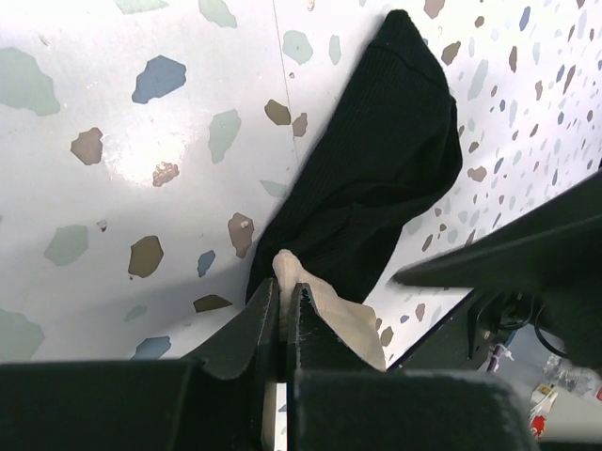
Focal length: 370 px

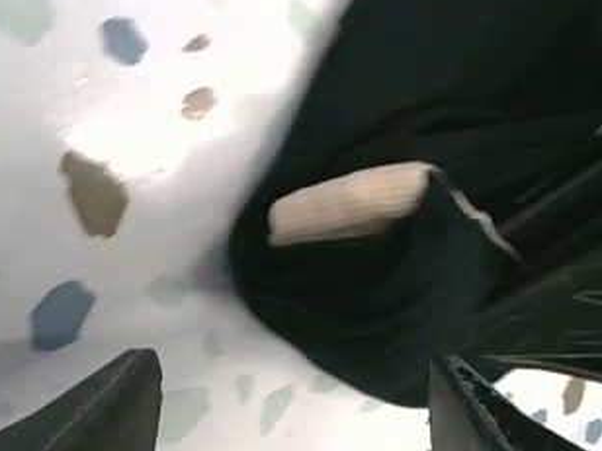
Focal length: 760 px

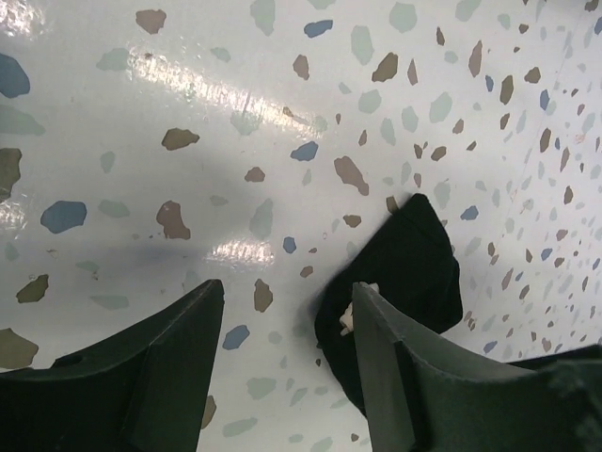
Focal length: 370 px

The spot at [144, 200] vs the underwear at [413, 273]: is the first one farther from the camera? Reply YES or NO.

NO.

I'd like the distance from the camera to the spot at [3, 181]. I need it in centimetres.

12.8cm.

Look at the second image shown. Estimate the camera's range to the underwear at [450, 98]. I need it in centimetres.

19.4cm.

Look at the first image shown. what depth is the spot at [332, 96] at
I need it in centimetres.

16.3cm.

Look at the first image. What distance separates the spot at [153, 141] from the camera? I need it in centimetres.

12.1cm.

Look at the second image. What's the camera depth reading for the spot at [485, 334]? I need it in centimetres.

18.2cm.

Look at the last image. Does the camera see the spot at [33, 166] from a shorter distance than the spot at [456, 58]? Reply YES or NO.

YES.

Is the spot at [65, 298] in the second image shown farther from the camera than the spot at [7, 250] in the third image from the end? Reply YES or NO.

YES.

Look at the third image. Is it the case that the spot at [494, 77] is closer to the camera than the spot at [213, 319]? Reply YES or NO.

NO.

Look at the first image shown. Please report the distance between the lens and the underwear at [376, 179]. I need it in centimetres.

18.5cm.

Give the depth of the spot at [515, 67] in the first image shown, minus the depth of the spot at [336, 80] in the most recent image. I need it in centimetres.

7.9cm.

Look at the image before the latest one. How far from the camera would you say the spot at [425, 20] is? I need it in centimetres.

18.6cm.

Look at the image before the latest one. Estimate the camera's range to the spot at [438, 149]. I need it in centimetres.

18.7cm.

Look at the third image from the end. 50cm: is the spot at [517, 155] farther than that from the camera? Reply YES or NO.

NO.

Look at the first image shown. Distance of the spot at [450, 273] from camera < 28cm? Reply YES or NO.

YES.

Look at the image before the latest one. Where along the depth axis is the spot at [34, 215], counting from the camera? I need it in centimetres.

14.8cm.

